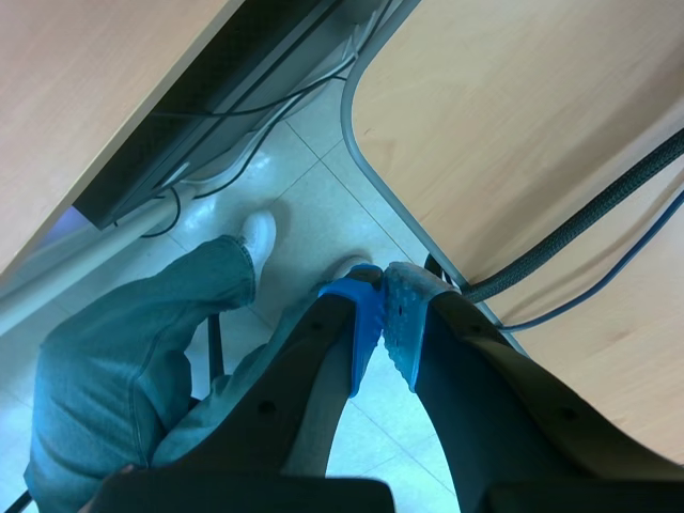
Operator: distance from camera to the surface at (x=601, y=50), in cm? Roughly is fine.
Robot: 26 centimeters
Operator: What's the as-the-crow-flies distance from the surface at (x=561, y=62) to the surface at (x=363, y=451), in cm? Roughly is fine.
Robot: 125 centimeters
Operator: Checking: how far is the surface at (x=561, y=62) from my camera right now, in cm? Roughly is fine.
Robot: 26 centimeters
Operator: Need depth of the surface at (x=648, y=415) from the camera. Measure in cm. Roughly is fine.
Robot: 37 centimeters
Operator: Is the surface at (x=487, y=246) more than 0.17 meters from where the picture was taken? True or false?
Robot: true
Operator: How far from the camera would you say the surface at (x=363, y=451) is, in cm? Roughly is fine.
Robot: 129 centimeters
